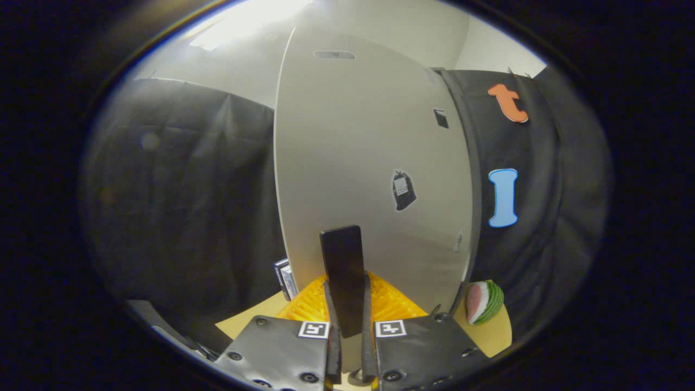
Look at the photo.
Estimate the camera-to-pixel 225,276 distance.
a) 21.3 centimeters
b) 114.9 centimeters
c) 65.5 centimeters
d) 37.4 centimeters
c
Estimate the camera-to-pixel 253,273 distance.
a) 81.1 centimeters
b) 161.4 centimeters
a
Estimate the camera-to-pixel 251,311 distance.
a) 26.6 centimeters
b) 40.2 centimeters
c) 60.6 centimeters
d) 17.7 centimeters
c
